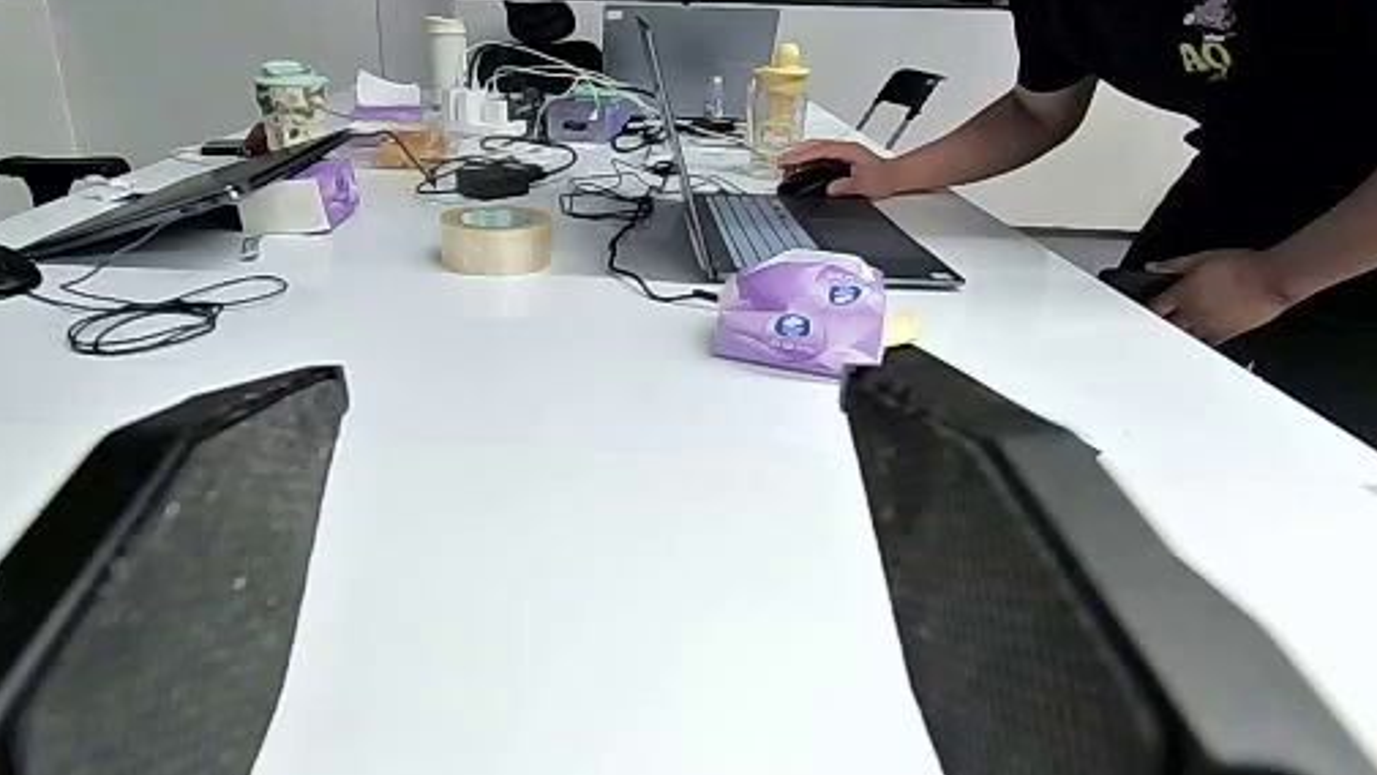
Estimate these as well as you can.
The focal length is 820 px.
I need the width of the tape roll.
10.1 centimeters
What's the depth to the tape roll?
75.7 centimeters
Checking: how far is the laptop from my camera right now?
99.9 centimeters
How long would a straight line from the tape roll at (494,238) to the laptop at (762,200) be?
38.4 centimeters
